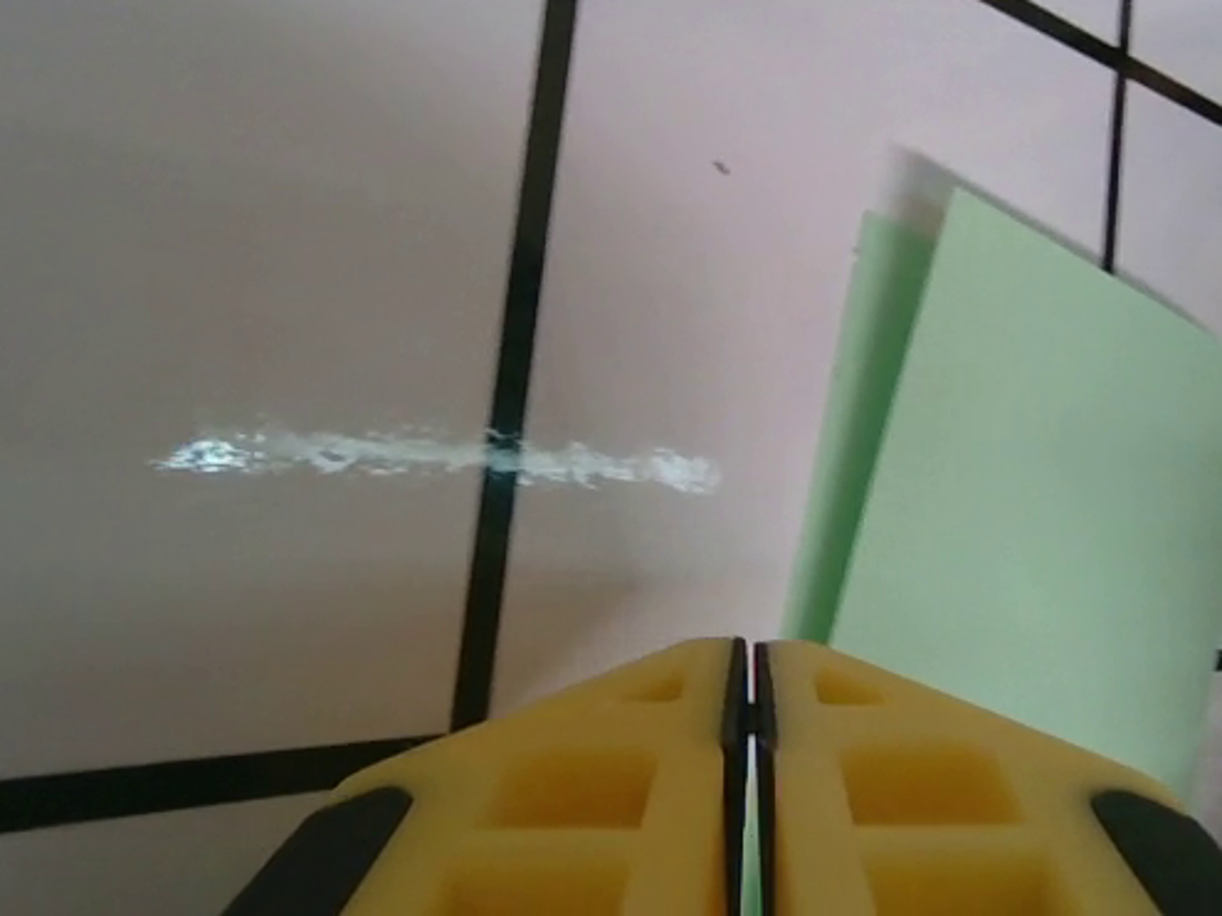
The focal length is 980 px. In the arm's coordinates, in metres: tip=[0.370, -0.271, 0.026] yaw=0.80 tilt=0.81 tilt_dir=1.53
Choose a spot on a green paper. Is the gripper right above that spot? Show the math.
Green paper: pixel (1070, 435)
Where the gripper would land: (656, 646)
Error right in the picture ≈ 0.075 m
Error up in the picture ≈ 0.021 m
Picture right, in the arm's axes = (cos(yaw), sin(yaw)) = (cos(0.80), sin(0.80)) = (0.697, 0.717)
Picture up, in the arm's axes = (-sin(yaw), cos(yaw)) = (-0.717, 0.697)
Move = error right × picture right + error up × picture up = 0.075 × (0.697, 0.717) + 0.021 × (-0.717, 0.697) = (0.037, 0.068) m
Target = tip + move = (0.370, -0.271) + (0.037, 0.068) = (0.407, -0.203) m
Distance to move = √(0.037² + 0.068²) = 0.077 m
Lined up (within 0.02 m)? 0.077 ≥ 0.02, so no
